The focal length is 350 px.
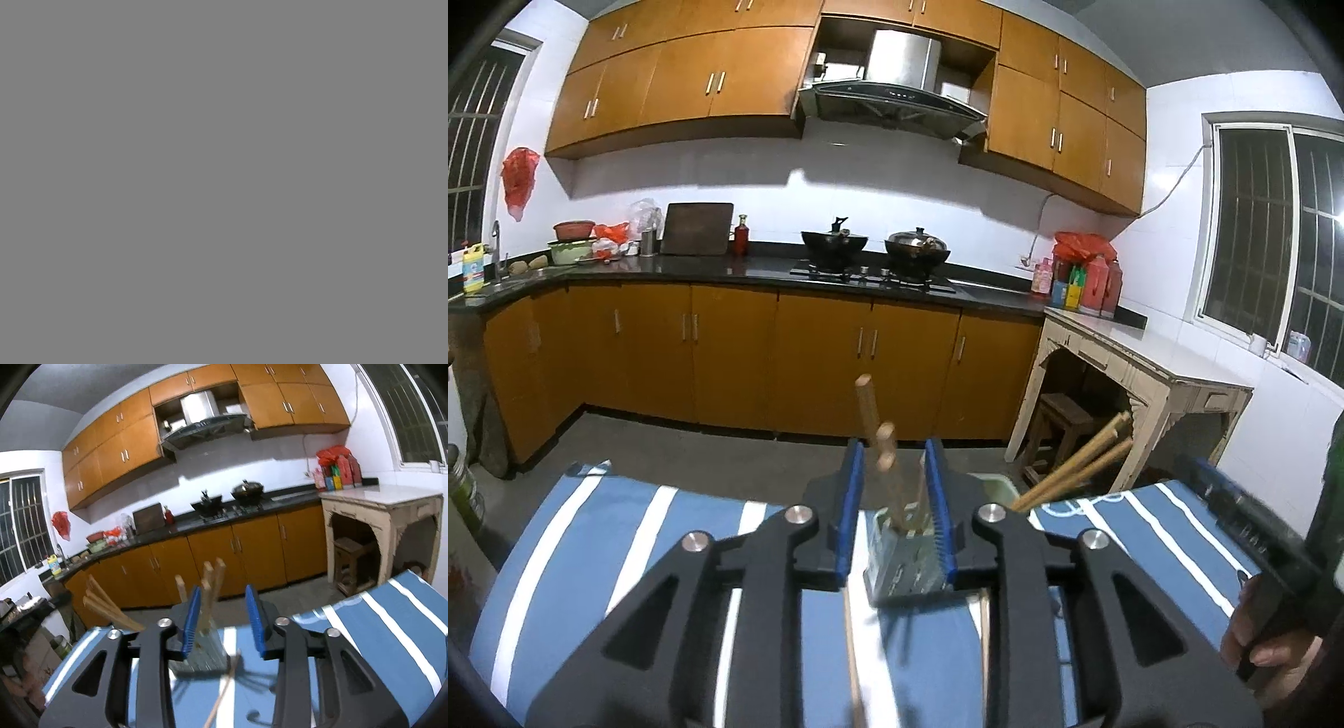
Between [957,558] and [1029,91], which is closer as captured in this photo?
[957,558]

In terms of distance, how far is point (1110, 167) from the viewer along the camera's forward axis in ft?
4.788

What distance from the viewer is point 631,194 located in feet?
4.675

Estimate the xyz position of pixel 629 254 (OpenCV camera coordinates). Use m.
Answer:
(-1.535, -0.639, 1.469)

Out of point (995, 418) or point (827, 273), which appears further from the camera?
point (995, 418)

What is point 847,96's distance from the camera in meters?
1.152

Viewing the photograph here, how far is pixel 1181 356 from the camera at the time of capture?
102.1cm

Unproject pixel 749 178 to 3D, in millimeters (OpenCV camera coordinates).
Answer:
(-797, -1021, 1565)

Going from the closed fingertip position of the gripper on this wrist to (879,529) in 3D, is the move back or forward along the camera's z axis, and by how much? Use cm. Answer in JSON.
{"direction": "forward", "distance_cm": 15.7}

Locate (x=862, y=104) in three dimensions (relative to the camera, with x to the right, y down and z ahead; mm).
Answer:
(-150, -1207, 1248)

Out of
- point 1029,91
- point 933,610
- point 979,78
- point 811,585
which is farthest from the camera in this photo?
point 979,78

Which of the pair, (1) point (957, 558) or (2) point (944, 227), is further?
(2) point (944, 227)

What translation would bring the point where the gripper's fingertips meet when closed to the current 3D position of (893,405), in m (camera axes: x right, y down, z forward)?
(-0.007, 0.148, 1.439)

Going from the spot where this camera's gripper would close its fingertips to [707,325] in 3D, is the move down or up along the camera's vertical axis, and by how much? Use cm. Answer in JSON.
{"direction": "up", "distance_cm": 20.0}

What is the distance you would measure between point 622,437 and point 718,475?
0.601m

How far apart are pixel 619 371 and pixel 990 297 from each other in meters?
1.870

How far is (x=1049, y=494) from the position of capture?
259mm

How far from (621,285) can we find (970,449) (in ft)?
6.184

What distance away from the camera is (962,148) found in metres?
1.668

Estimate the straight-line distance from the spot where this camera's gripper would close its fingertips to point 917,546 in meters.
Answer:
0.169

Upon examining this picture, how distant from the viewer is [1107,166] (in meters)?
1.456

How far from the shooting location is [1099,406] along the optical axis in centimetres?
136.5

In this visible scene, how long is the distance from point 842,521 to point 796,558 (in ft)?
0.053

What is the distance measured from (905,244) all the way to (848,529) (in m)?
1.561

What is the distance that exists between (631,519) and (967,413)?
1.513m

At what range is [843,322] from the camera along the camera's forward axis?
4.514ft

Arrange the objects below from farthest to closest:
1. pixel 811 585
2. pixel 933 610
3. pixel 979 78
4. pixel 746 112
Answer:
pixel 979 78 > pixel 746 112 > pixel 933 610 > pixel 811 585
